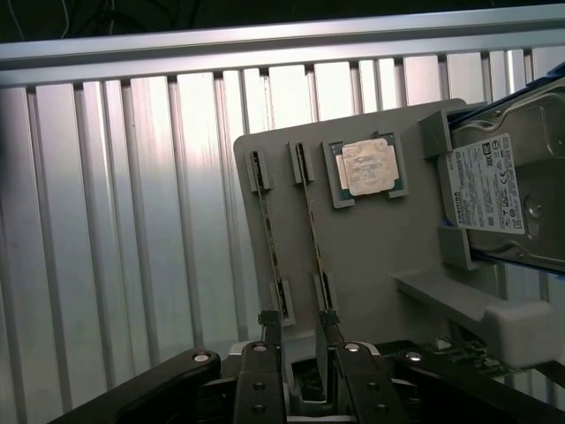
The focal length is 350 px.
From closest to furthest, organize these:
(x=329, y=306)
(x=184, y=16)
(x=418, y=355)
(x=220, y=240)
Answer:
(x=418, y=355)
(x=329, y=306)
(x=220, y=240)
(x=184, y=16)

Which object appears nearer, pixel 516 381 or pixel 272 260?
pixel 272 260

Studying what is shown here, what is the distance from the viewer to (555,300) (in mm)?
320

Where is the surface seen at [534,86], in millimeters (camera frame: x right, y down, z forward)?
(135, -69, 183)

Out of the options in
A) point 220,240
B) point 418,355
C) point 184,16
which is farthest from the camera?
point 184,16

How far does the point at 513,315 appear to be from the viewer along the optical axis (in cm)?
16.7

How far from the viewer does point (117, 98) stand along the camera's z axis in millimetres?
298

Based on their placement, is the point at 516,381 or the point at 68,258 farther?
the point at 516,381

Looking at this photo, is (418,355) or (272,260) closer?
(418,355)

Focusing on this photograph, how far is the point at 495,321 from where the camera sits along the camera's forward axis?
0.559 feet

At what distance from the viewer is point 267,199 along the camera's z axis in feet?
0.974

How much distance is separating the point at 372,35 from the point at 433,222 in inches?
6.78

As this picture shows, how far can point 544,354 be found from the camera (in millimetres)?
166

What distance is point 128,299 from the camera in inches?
11.88

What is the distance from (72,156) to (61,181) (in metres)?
0.023

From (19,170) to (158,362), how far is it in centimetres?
20.4

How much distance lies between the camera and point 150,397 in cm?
8.1

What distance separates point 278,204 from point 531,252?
18.0cm

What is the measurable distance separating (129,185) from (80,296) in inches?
4.16

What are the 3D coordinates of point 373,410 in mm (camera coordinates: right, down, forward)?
(20, 43, 76)

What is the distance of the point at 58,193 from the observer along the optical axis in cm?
29.7

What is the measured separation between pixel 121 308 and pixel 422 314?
263mm

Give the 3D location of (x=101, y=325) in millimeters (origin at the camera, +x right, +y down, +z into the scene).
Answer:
(-158, 95, 301)
